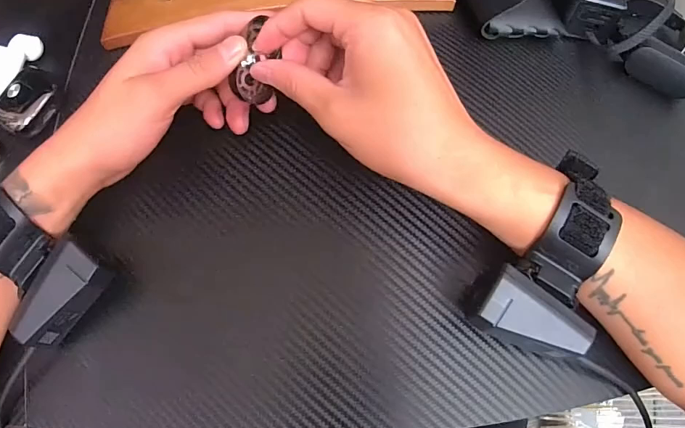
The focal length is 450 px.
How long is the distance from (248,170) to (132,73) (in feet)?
0.307

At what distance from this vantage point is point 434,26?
32.7 cm

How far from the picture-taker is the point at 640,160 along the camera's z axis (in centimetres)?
31.7

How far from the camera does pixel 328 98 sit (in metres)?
0.215

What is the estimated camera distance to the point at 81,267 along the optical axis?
203 mm

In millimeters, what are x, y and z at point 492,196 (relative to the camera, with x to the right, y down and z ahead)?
(73, -9, 209)

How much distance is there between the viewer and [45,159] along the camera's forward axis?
20.4 centimetres

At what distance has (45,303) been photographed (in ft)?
0.648

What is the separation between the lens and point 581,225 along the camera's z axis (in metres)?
0.193

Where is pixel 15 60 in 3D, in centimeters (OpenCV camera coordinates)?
(-27.2, -13.8, 28.9)

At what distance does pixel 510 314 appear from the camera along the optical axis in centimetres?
20.4

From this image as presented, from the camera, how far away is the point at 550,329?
20.4 cm

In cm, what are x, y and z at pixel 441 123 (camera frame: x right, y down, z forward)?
(4.7, -4.4, 20.7)
